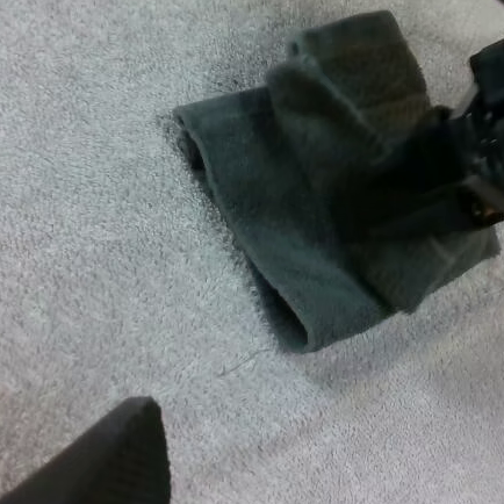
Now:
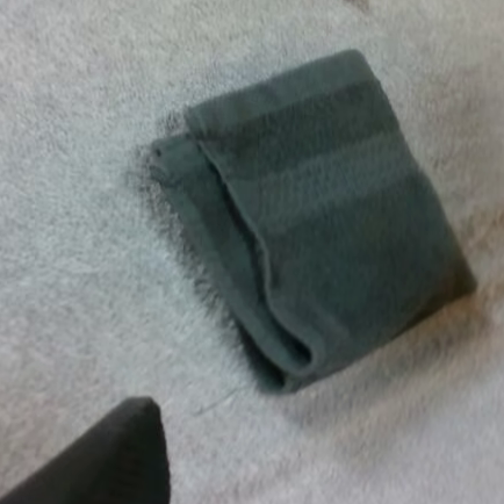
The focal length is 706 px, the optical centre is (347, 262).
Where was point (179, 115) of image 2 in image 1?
[198, 86]
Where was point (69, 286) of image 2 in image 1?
[93, 253]
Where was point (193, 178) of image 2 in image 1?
[212, 146]
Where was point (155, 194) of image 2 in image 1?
[175, 164]
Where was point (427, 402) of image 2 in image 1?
[447, 366]
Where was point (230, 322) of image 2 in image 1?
[252, 288]
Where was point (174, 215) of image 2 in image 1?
[195, 184]
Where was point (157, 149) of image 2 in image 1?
[178, 116]
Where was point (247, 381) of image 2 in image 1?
[269, 344]
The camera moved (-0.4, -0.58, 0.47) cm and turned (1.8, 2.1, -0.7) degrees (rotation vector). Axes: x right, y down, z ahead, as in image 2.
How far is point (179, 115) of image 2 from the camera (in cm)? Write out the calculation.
Same point in image 1: (198, 86)
Lens distortion: small
Without the rotation = (198, 86) rotated by (-1.8, -2.1, 0.7) degrees = (174, 106)
Shift in y = 106 - 115 = -9 px, too small to triangulate
Depth: about 35.5 cm
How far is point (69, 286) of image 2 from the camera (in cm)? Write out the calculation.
Same point in image 1: (93, 253)
Lens distortion: small
Without the rotation = (93, 253) rotated by (-1.8, -2.1, 0.7) degrees = (63, 272)
Shift in y = 272 - 286 = -14 px
Pixels from centre = 272 - 262 = 10 px
Depth = (focal length * move down - pixels from centre * move ahead) / shift = (706 * (-0.58) - 10 * 0.47) / (-14) = (-409.48 - 4.7) / (-14) = -414.18 / (-14) = 29.6 cm
